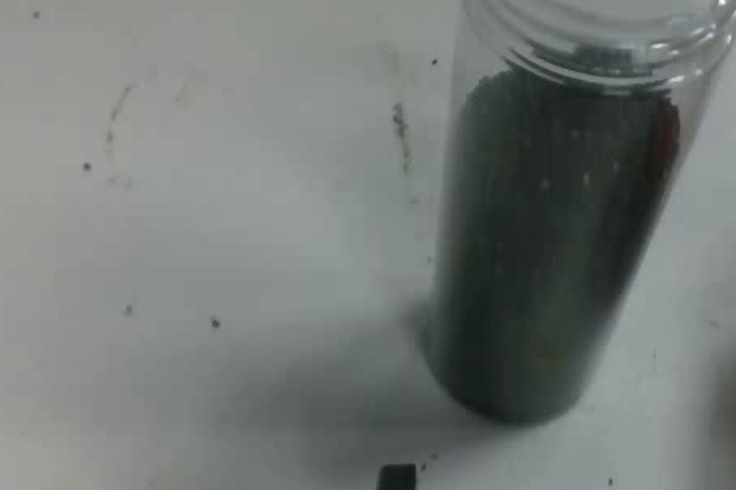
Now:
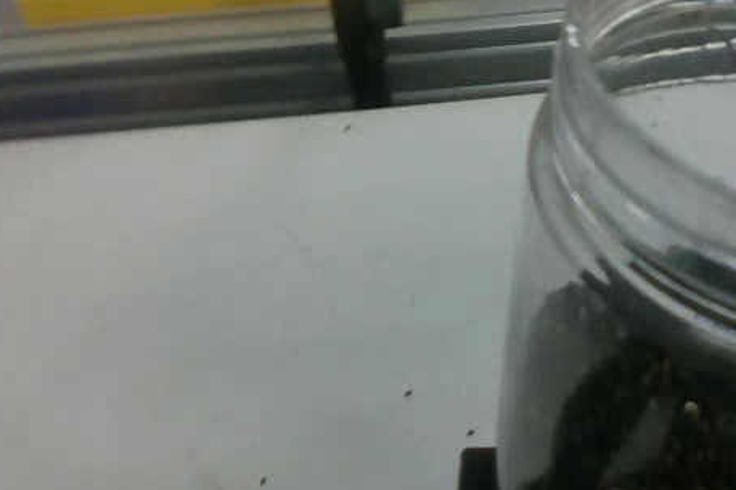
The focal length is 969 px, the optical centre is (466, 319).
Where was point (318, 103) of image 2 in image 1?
out of view
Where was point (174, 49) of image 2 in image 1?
out of view
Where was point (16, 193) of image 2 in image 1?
out of view
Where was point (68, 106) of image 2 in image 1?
out of view
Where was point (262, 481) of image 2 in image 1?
[433, 64]
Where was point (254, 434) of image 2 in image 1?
[433, 27]
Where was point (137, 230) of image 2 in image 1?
out of view
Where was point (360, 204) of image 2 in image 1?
out of view
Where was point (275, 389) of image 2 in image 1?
out of view
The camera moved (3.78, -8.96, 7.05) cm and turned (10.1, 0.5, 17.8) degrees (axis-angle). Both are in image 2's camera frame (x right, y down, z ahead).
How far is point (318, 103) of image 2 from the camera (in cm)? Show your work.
Same point in image 1: out of view, so can't triangulate
Estimated depth ≈ 68.4 cm
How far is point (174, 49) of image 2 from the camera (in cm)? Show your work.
Same point in image 1: out of view, so can't triangulate
Estimated depth ≈ 65.7 cm
